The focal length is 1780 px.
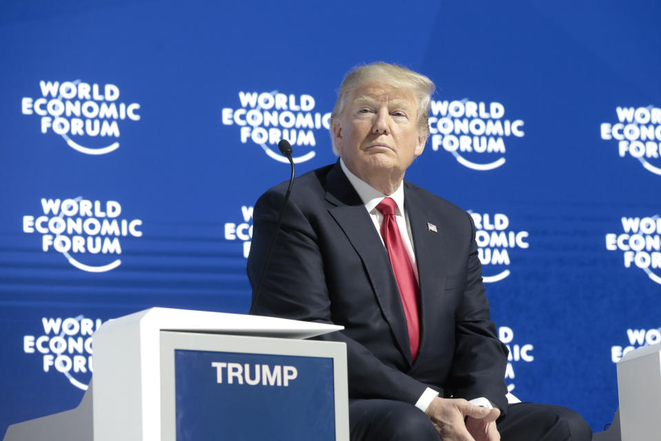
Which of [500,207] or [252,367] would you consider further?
[500,207]

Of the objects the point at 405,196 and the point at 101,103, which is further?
the point at 101,103

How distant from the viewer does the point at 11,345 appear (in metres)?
6.28

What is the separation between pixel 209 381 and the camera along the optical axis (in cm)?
300

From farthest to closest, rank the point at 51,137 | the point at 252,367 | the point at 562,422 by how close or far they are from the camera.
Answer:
the point at 51,137
the point at 562,422
the point at 252,367

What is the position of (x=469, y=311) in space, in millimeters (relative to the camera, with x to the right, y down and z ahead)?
(395, 258, 5066)

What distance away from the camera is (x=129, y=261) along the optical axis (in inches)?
261

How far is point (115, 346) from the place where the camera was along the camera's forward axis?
3043 mm

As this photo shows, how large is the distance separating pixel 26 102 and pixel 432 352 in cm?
237

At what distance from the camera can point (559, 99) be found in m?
7.82

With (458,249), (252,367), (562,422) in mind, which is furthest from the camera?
(458,249)

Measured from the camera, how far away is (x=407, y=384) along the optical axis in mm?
4402

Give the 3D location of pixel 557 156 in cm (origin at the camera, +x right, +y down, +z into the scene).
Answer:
(98, -28, 769)

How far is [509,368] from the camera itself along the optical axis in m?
7.25

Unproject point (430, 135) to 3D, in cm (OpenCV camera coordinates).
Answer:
(42, -36, 746)

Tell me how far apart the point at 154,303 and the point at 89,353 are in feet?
1.07

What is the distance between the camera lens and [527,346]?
7328mm

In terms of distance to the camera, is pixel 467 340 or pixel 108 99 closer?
pixel 467 340

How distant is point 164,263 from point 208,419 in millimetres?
3729

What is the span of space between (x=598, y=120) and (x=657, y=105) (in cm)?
32

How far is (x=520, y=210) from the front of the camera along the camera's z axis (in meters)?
7.52

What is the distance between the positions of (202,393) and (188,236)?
12.5 ft

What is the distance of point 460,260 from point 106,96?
2.11 m
